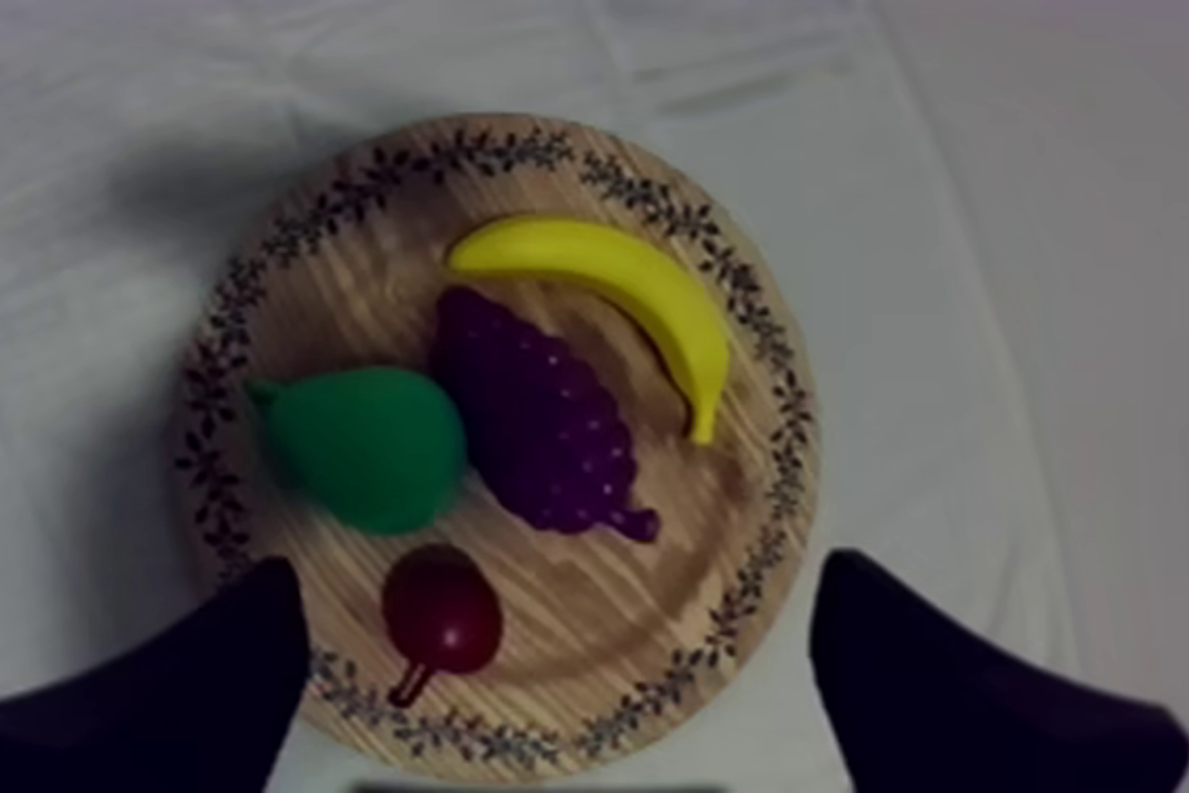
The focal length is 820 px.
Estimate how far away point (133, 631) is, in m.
0.258
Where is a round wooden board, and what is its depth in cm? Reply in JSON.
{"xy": [635, 619], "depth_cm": 33.0}
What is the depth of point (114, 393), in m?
0.264
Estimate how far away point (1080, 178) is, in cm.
41.4
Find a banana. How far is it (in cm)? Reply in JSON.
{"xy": [536, 245], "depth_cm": 30.5}
